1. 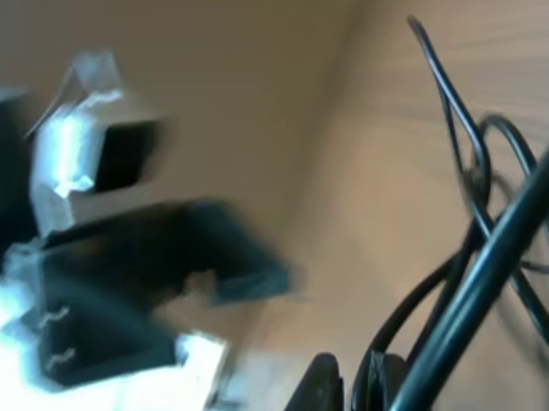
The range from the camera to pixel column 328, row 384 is 0.079m.
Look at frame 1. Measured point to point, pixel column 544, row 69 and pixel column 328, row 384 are 0.284m apart.
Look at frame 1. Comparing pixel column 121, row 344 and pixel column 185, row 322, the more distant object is pixel column 185, row 322.
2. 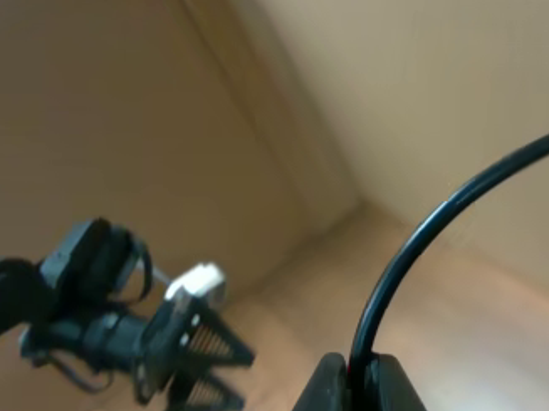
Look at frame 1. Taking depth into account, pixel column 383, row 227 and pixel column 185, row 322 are 0.676m apart.
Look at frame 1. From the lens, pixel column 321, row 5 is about 0.920m away.
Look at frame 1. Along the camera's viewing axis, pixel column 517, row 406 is 0.247m out.
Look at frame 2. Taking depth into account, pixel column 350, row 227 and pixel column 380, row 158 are 0.200m apart.
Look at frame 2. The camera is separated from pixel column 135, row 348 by 0.499m.
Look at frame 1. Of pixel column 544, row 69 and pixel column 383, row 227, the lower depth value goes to pixel column 544, row 69.
